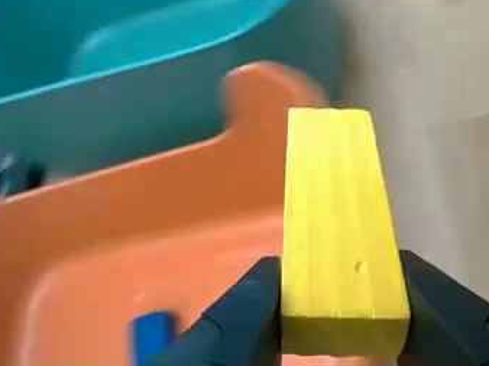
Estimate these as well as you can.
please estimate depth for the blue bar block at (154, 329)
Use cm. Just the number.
27.7
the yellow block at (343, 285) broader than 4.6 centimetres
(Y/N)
N
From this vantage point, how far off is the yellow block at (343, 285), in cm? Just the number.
8.6
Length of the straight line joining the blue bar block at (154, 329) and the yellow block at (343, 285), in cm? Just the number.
21.9
